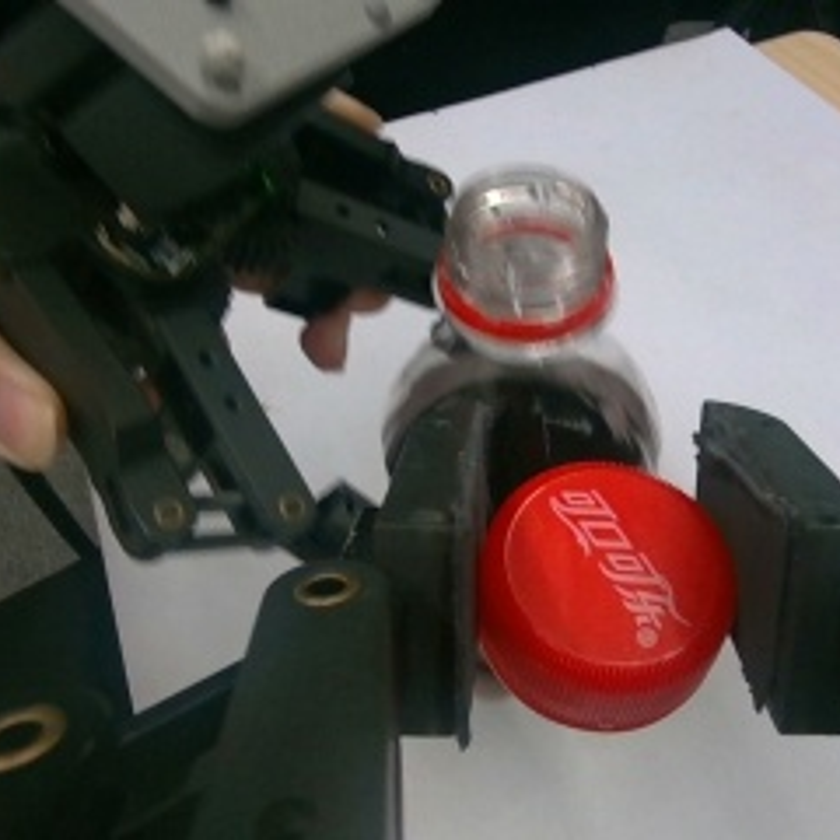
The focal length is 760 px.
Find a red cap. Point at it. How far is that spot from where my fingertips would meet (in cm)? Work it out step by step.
Where the fingertips would meet: pixel (587, 463), depth: about 11.2 cm
Red cap: pixel (607, 568), depth: about 8.3 cm
Ahead = object depth - fingertip depth = 8.3 - 11.2 = -2.9 cm
Right of the fingertips: about 0.0 cm
Down from the fingertips: about 1.0 cm
Distance = sqrt(ahead^2 + right^2 + down^2) = sqrt((-2.9)^2 + 0.0^2 + 1.0^2) = 3.1 cm
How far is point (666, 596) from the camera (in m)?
0.08
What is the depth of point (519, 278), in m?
0.13
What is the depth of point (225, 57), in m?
0.10
